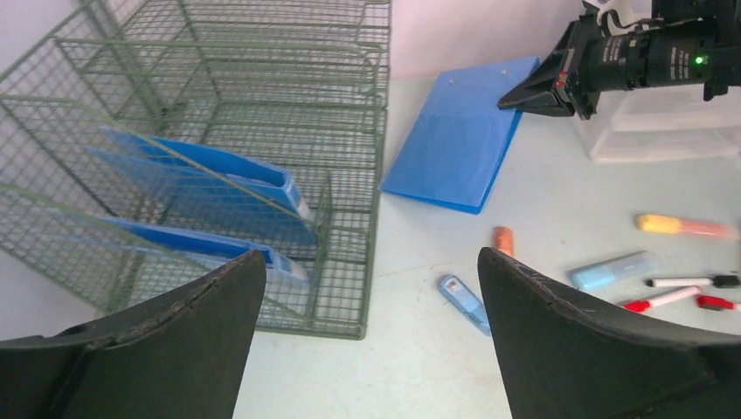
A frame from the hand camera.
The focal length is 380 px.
Query: Which edge of the blue folder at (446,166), right or left as the camera sees it, should a person grab to hold it at the end farthest from the gripper?
[a] left
[b] right
Result: [b]
Query: After a vertical cut through the gripper's center, which piece, right or left, should I keep to hold on to the blue folder?
[a] right
[b] left
Result: [a]
